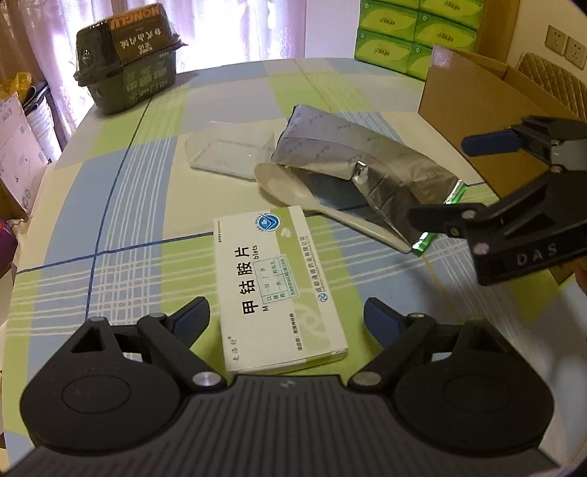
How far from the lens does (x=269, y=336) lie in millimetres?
149

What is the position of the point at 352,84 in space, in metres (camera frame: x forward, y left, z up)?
(0.433, -0.116, 0.270)

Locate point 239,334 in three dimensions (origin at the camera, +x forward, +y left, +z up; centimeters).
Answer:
(14.9, 2.8, -5.8)

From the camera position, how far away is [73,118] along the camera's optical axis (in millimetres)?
1031

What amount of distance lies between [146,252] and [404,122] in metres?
0.376

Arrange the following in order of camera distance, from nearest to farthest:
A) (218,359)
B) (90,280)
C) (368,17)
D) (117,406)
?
(117,406) < (218,359) < (90,280) < (368,17)

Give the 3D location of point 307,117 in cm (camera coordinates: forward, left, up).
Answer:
(25.6, -2.0, 11.7)

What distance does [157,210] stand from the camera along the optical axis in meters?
0.242

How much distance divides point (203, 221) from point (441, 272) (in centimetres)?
21.1

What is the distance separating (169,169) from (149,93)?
24.5 cm

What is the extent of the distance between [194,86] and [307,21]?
100.4 centimetres

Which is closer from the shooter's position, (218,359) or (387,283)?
(218,359)

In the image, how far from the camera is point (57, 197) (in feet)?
0.828

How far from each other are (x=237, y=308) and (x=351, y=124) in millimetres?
189

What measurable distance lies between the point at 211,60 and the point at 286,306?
1.414 m

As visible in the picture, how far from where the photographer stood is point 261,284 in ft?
0.562

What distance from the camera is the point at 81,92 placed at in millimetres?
953

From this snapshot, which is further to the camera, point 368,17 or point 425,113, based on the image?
point 368,17

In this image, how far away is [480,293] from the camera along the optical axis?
19.0 cm

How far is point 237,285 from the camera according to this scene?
0.171 meters

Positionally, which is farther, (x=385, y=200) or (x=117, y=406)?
(x=385, y=200)

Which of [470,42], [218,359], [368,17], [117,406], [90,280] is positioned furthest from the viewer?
[368,17]

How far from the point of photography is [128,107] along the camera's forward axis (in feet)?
1.234
